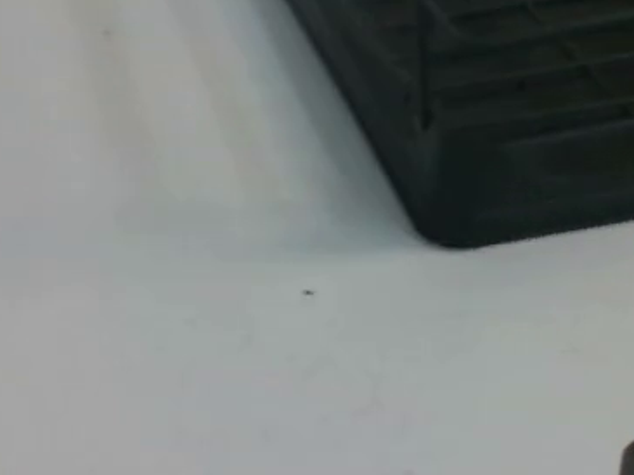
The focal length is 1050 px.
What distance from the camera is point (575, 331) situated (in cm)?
36.7

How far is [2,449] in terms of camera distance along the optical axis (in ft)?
1.105

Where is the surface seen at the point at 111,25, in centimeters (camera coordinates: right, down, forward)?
(-11.3, -11.7, 58.9)

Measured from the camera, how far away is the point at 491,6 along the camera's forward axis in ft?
1.773

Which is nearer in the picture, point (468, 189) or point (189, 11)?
point (468, 189)

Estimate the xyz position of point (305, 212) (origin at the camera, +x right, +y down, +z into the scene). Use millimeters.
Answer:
(-5, -10, 436)

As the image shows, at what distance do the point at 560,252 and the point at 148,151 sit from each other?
0.191 metres

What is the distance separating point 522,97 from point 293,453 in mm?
208

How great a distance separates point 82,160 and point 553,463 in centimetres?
25.8

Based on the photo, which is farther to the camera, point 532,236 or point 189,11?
point 189,11

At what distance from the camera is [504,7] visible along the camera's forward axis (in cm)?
53.5

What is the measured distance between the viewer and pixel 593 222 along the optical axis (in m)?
0.415

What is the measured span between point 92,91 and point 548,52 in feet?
0.725

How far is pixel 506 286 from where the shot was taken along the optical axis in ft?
1.277

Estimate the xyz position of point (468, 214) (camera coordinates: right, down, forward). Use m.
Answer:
(0.058, -0.009, 0.407)

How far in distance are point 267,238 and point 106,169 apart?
0.092m

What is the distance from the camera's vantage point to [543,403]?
1.121ft

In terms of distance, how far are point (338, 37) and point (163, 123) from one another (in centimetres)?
9.3

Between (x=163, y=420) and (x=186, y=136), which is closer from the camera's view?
(x=163, y=420)

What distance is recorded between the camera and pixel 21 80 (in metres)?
0.542

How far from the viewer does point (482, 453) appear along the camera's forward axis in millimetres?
327
